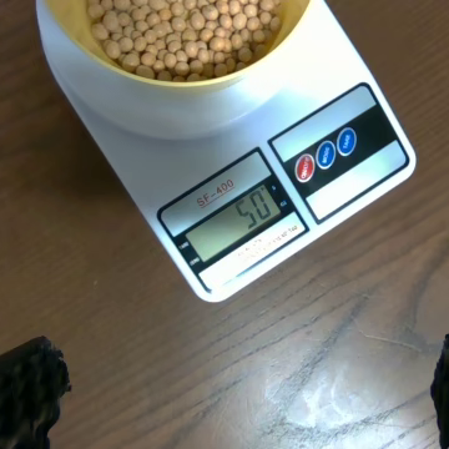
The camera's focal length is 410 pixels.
> Estimate how much forward motion is left before the fingertips draw even with the blue button located at (347, 137).
(1) 15.7 centimetres
(2) 34.5 centimetres
1
> Gripper-to-pale yellow bowl located at (72, 25) alignment offset, please.
(1) right by 7.4 centimetres, then up by 7.3 centimetres
(2) left by 7.4 centimetres, then up by 7.3 centimetres
(3) right by 7.4 centimetres, then down by 7.3 centimetres
(4) left by 7.4 centimetres, then down by 7.3 centimetres
2
> What's the along-axis gap between the gripper tips and the pale yellow bowl located at (72, 25)?
(1) 21.0 centimetres
(2) 38.2 centimetres
(3) 69.4 centimetres
(4) 11.5 centimetres
4
